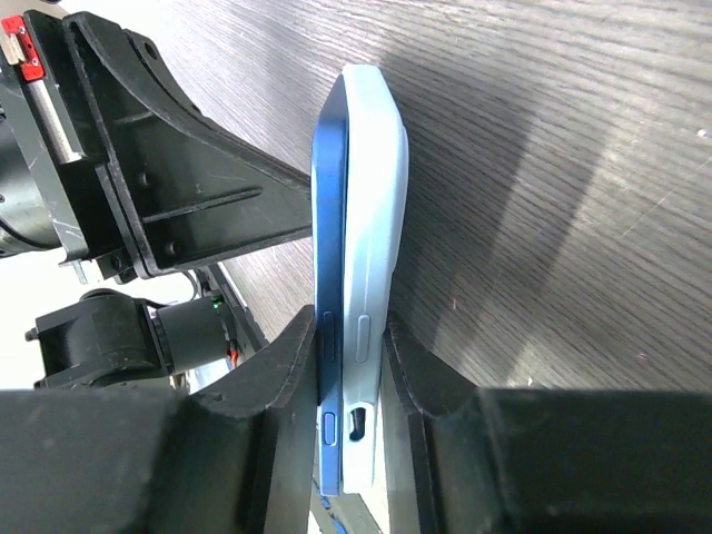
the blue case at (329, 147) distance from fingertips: 67 millimeters
